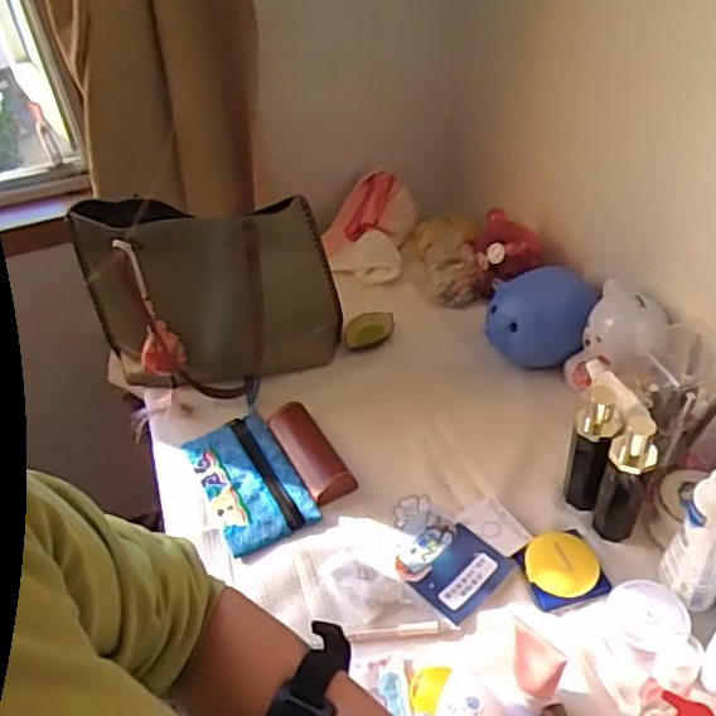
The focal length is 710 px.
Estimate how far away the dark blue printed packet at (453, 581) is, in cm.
80.3
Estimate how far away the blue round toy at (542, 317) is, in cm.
103.0
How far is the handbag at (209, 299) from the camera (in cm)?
97.5
